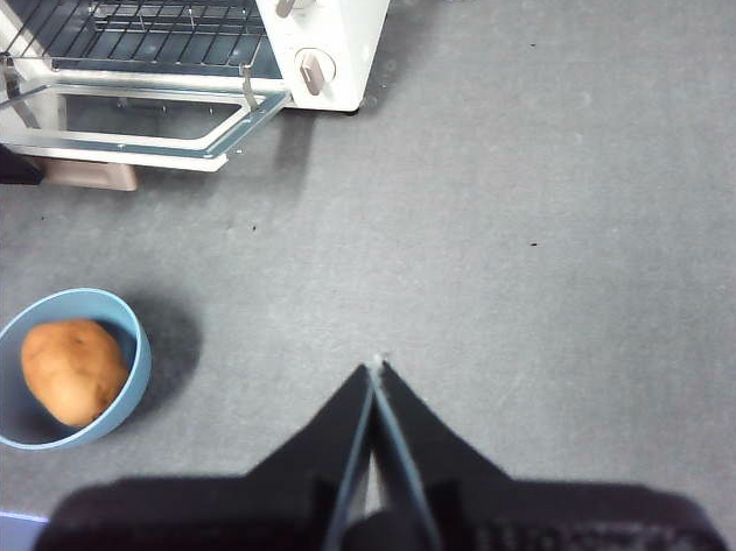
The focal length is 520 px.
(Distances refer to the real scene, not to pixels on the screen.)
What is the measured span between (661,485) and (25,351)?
45.0cm

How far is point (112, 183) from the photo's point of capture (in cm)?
45.6

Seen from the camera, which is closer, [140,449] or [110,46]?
[140,449]

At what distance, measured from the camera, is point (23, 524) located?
1.275 feet

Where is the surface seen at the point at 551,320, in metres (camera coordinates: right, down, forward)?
(0.142, 0.035, 0.406)

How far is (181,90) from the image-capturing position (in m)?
0.524

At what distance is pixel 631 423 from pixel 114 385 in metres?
0.367

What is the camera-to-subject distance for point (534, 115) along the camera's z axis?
504mm

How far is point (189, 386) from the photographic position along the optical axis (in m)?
0.419

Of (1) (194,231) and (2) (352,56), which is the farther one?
(1) (194,231)

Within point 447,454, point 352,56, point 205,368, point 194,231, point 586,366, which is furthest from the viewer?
point 194,231

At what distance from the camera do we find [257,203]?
0.495m

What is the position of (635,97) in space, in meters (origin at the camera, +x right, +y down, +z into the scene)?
(0.254, -0.170, 0.498)

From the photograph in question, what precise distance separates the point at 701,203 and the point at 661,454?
0.711 ft

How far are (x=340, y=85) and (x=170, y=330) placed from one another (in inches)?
10.22

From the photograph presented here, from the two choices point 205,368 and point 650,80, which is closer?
point 205,368

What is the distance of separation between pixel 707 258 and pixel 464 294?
193mm

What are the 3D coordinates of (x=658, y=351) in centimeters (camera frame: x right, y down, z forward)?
(21.4, 5.6, 38.5)

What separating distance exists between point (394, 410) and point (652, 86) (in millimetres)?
524

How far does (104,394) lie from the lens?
377mm

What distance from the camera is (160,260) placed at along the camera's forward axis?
47.8cm

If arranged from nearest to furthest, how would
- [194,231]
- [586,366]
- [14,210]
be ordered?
1. [586,366]
2. [194,231]
3. [14,210]

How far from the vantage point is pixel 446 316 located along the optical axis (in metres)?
0.419
